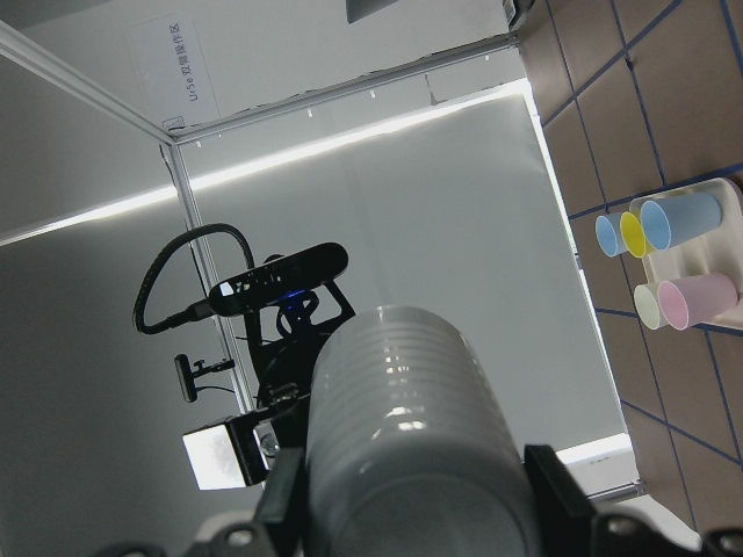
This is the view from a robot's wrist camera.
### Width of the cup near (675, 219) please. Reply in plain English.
A grasp on the cup near (675, 219) requires a jaw opening of about 6.7cm.

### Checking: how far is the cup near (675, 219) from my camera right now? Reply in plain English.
Relative to the camera, the cup near (675, 219) sits at a depth of 75.0cm.

